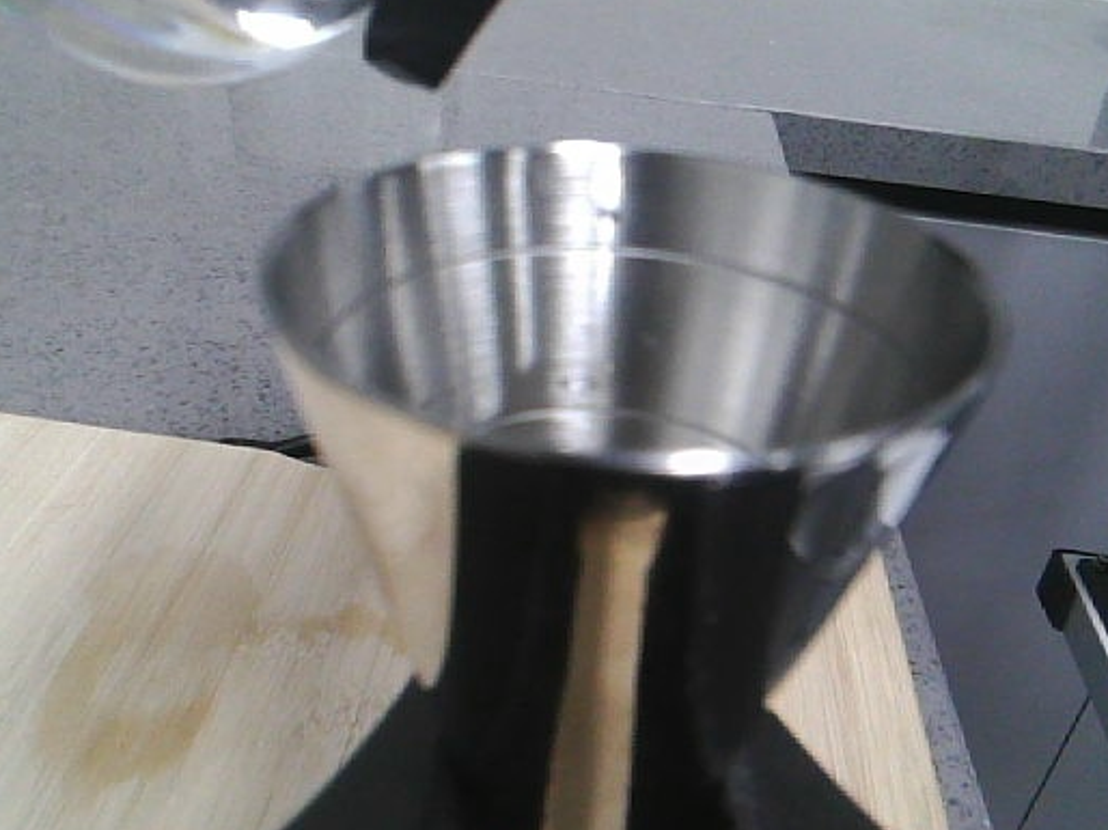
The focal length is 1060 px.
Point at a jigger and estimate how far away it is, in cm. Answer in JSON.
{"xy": [626, 395], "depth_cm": 12.0}
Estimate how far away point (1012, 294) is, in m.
0.785
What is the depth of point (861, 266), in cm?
10.3
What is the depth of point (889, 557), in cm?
32.2
